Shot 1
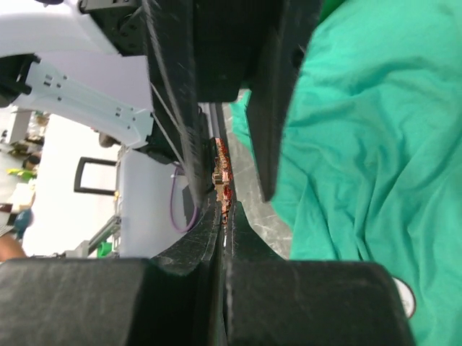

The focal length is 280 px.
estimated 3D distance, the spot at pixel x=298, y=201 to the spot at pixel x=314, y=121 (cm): 11.8
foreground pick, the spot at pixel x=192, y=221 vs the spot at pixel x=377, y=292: spot at pixel x=377, y=292
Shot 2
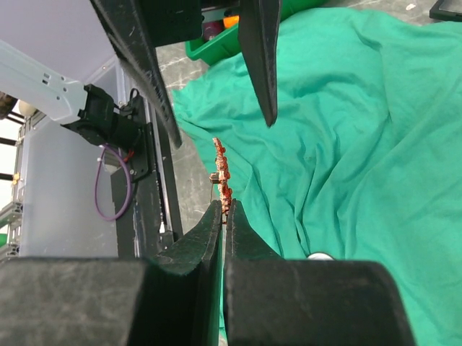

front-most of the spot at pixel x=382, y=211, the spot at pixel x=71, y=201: spot at pixel x=382, y=211
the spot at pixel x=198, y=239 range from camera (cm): 9.2
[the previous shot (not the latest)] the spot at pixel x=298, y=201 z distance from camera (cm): 38.5
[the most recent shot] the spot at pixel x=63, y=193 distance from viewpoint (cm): 69.6
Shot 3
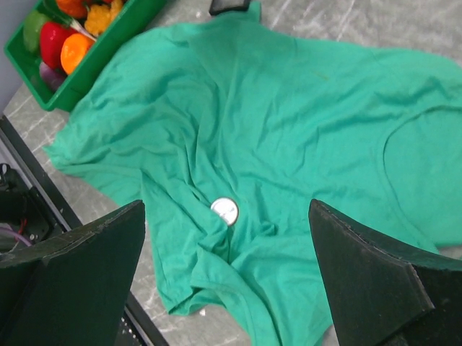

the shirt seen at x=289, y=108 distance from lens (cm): 40.7
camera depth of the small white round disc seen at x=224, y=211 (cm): 41.4
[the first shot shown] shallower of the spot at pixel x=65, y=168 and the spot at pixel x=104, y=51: spot at pixel x=104, y=51
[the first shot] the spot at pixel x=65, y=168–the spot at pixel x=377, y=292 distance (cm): 265.8
